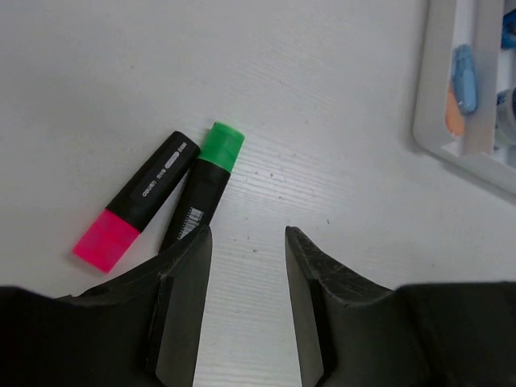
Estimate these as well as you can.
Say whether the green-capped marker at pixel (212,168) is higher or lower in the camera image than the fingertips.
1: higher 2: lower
1
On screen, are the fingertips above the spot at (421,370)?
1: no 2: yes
2
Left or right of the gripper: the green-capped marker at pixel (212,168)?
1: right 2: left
2
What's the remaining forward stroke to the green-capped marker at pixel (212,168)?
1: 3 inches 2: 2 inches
1
